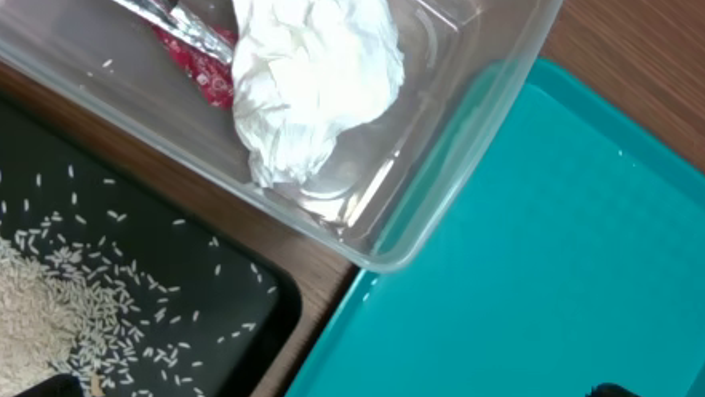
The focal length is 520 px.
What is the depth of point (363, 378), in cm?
36.1
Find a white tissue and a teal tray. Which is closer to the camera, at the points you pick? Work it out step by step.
White tissue: pixel (320, 58), depth ≈ 29.4 cm
Teal tray: pixel (593, 276), depth ≈ 39.0 cm
Comparison: 29.4 < 39.0
Closer to the camera: white tissue
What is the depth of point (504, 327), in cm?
37.9
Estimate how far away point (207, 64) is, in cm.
30.5
